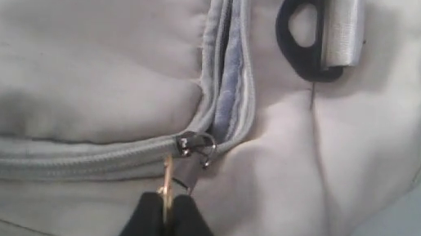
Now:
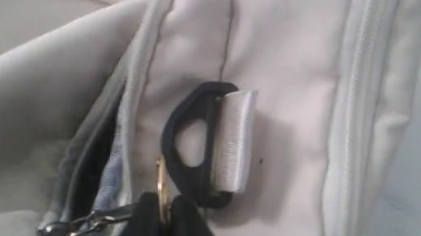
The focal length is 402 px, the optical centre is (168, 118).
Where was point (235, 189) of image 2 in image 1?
[349, 63]
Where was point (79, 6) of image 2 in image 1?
out of view
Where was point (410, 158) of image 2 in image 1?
out of view
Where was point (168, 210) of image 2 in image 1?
on the gripper
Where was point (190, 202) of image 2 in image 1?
on the gripper
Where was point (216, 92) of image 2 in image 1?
out of view
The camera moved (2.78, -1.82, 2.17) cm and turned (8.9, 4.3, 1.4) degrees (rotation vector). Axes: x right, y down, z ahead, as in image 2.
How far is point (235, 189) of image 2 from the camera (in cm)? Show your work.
Match in image 1: (349, 63)
Lens distortion: small
With the camera's turn undone = (349, 63) rotated by (-8.9, -4.3, -1.4) degrees = (312, 123)
Parallax in x = 312 - 235 = 77 px
Pixels from centre = 312 - 168 = 144 px
Depth = (focal length * move right - pixels from centre * move ahead) / parallax = (402 * 2.78 - 144 * 2.17) / 77 = (1117.56 - 312.48) / 77 = 805.08 / 77 = 10.5 cm
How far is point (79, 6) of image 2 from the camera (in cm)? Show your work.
Match in image 1: out of view, so can't triangulate
Estimated depth ~ 28.0 cm
